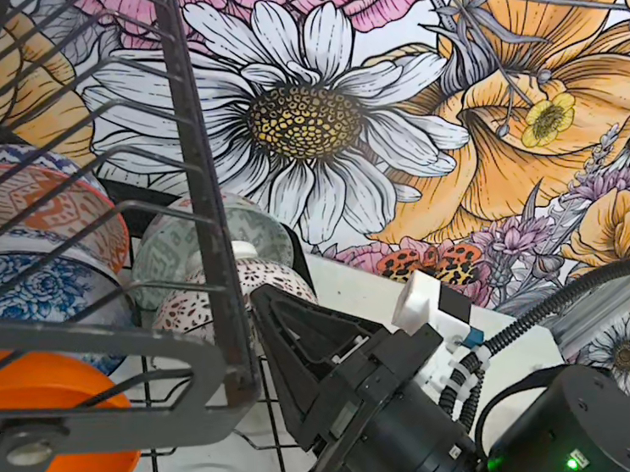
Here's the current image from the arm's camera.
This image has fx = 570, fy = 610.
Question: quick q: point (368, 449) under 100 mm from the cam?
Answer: No.

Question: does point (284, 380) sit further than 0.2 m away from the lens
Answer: Yes.

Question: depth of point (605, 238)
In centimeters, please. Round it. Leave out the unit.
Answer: 74

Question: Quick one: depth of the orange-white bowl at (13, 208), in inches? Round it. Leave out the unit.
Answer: 13

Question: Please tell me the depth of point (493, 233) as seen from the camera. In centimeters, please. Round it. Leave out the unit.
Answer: 69

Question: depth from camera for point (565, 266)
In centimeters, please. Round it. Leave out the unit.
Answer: 76

